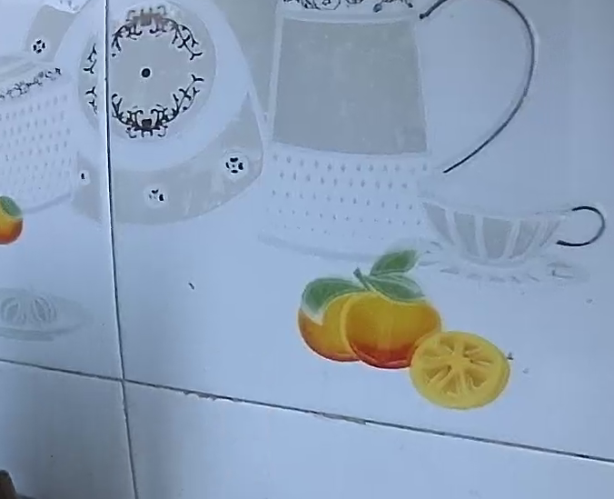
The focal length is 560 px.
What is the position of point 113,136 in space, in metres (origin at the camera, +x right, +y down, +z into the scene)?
(-0.094, -0.060, 0.264)

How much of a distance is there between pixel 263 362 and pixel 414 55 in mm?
159

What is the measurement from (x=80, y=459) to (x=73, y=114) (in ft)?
0.689

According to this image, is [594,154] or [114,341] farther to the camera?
[114,341]

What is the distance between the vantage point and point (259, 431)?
27.5 cm

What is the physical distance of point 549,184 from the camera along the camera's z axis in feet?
0.720

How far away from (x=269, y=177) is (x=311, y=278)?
49 millimetres

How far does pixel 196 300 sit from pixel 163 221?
0.042 metres

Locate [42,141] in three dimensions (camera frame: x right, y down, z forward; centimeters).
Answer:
(-13.8, -6.5, 27.4)

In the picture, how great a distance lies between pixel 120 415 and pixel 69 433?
0.046 meters

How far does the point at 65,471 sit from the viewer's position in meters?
0.318

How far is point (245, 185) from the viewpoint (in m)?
0.253

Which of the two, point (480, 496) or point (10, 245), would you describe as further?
point (10, 245)

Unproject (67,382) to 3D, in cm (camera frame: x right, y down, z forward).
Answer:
(-14.2, 7.4, 30.2)

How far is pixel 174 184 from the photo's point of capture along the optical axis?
0.261 m

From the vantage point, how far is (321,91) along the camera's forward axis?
237 millimetres

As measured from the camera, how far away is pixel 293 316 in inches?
10.18

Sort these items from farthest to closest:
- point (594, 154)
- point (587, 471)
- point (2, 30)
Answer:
point (2, 30) → point (587, 471) → point (594, 154)

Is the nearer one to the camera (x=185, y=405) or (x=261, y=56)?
(x=261, y=56)

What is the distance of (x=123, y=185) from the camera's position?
268 millimetres

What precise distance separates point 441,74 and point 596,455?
0.187 m

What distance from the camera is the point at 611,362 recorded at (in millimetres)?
223

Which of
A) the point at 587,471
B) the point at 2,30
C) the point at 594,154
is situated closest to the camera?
the point at 594,154
